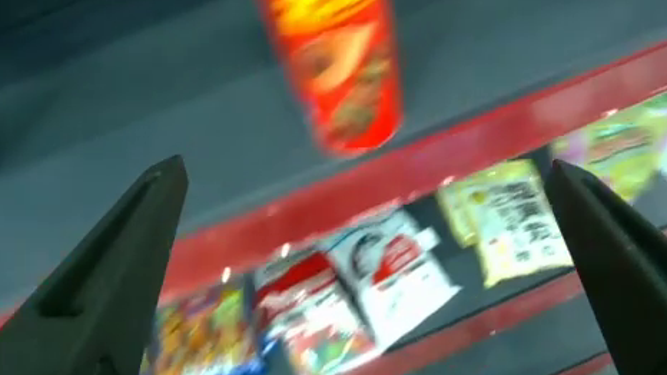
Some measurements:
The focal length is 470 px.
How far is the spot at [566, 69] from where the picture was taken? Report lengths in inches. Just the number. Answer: 13
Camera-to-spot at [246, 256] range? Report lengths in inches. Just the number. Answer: 13
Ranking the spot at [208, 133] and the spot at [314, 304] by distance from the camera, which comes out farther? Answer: spot at [314, 304]
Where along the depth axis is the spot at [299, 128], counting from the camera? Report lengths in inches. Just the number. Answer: 14
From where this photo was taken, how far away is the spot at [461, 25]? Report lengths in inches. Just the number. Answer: 15
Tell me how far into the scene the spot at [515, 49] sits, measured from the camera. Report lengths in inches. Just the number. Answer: 14
